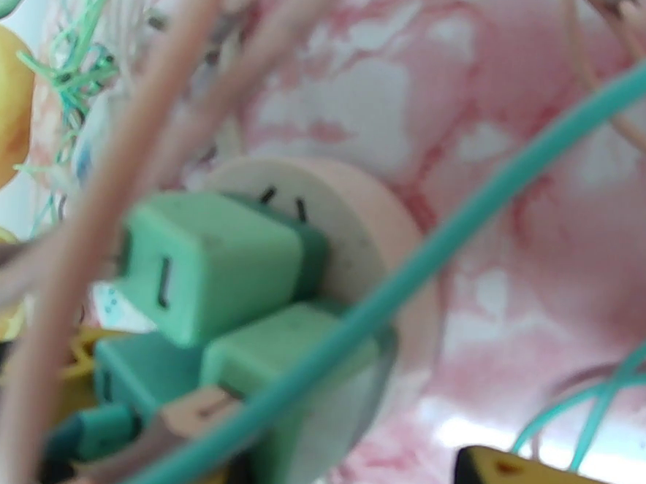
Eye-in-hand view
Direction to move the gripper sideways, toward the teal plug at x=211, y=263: left.
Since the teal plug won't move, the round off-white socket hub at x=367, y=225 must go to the left in the image to meet it.
